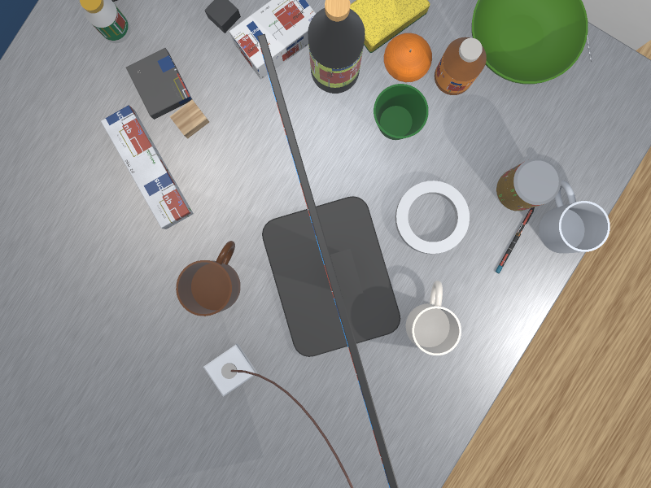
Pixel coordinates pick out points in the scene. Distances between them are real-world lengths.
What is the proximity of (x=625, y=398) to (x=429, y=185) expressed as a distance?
4.052 ft

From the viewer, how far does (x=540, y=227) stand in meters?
1.212

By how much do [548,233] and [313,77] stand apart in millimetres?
424

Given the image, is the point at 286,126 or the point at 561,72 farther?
the point at 561,72

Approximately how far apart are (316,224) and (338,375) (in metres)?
0.495

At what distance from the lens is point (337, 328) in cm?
120.7

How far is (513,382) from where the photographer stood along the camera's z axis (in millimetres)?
2124

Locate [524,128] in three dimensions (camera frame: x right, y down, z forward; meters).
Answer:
(0.309, -0.180, 1.226)

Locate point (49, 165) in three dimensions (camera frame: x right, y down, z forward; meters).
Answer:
(-0.429, -0.122, 1.226)

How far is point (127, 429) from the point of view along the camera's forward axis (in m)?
1.213

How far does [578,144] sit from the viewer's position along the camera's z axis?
122.5 centimetres

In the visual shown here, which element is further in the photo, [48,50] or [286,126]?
[48,50]

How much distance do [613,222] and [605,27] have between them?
22.51 inches

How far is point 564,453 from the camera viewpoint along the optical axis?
211.7cm

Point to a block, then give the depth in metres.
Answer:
[190,119], 1.197 metres

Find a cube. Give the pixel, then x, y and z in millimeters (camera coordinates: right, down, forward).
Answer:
(223,14), at (-155, -348, 1197)

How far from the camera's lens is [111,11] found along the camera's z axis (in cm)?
113.3

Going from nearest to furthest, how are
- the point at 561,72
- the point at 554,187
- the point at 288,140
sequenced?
the point at 288,140
the point at 554,187
the point at 561,72

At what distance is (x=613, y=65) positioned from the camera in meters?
1.229
